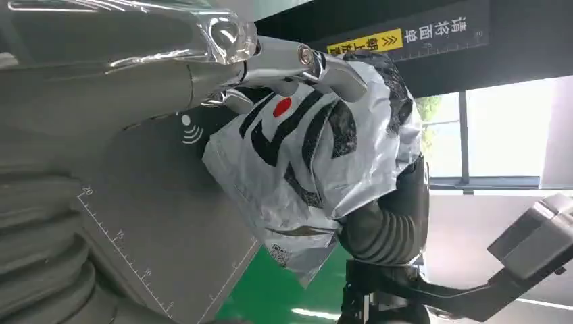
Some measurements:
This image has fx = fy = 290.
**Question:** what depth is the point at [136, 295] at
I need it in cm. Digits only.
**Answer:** 24.0

